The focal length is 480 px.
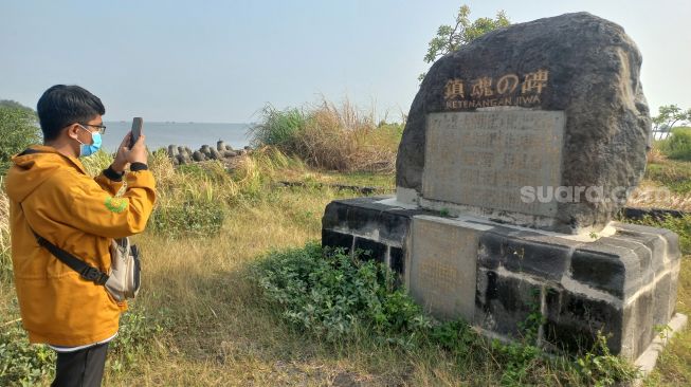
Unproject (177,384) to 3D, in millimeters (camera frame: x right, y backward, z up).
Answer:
(-890, -2520, -1011)

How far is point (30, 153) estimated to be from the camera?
176cm

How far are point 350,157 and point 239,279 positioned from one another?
25.6 ft

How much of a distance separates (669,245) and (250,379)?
2639 mm

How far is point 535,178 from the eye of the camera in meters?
2.85

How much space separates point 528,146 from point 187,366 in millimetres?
2367

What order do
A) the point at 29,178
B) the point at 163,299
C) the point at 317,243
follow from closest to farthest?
1. the point at 29,178
2. the point at 163,299
3. the point at 317,243

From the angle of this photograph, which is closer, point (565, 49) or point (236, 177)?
point (565, 49)

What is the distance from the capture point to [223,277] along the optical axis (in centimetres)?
393

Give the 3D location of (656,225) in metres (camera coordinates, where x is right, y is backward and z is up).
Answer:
(3.44, -5.27, -0.36)

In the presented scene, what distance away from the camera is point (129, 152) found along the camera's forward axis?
6.49 ft

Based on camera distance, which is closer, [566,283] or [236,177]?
[566,283]

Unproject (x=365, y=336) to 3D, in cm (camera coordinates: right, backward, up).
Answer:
(12, -295, -89)

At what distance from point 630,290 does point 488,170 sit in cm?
106

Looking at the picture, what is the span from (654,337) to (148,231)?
4.83 m

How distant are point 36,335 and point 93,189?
61cm

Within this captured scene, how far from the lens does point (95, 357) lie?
1.87m

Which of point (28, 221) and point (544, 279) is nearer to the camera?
point (28, 221)

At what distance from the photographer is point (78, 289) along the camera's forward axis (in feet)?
5.78

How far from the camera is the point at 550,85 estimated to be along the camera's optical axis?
2.78m

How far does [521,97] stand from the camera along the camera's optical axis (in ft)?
9.52

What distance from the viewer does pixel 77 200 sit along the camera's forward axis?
5.54 feet

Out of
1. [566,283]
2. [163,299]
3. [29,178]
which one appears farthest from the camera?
[163,299]
